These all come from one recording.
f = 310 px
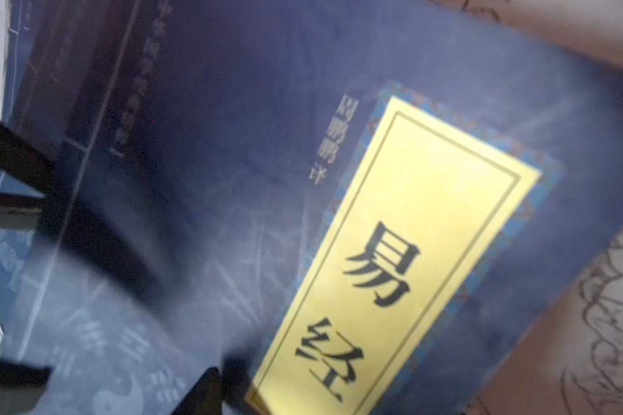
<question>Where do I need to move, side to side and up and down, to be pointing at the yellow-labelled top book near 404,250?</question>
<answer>Right: 0.8 inches, then up: 2.0 inches.</answer>
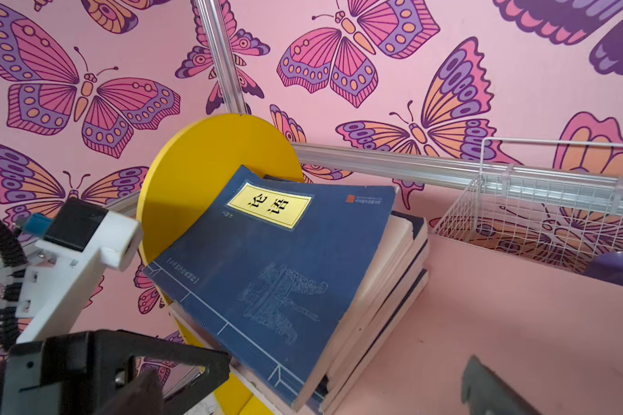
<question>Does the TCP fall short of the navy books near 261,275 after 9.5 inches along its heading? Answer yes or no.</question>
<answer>No.</answer>
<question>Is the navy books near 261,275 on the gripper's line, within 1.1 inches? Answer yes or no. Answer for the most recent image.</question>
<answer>No.</answer>
